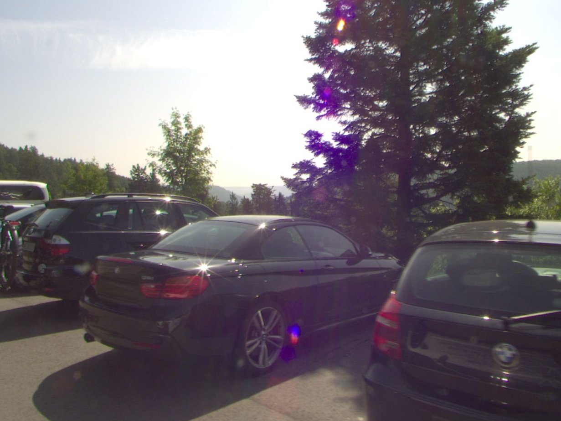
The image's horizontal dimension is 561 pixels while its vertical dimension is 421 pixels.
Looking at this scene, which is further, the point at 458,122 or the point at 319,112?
the point at 319,112

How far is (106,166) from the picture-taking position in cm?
2878

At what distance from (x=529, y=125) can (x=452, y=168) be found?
1959 millimetres

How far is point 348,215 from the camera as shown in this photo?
38.9ft

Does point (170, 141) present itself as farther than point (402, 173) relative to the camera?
Yes

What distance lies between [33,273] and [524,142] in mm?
10600

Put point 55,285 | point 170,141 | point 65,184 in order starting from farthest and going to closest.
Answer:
point 65,184 > point 170,141 > point 55,285

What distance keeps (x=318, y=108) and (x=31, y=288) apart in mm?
8531

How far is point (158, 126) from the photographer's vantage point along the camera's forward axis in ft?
45.9

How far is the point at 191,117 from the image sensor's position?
572 inches

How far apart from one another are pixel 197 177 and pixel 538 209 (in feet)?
46.0

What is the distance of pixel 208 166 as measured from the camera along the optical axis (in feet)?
48.5

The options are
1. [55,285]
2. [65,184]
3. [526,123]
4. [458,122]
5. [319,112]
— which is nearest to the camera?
[55,285]

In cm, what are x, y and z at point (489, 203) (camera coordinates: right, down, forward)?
(486, -15, 1012)

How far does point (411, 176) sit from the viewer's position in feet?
39.2

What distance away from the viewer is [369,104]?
10406mm

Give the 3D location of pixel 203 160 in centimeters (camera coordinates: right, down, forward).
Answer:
(-245, -154, 1445)

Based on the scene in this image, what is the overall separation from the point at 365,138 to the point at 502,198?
3.82m

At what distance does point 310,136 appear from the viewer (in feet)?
38.5

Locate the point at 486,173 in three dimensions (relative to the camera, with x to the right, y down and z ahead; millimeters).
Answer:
(4571, -788, 9668)

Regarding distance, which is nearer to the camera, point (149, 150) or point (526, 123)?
point (526, 123)

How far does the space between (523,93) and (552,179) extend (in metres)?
10.2

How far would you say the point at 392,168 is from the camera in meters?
10.2
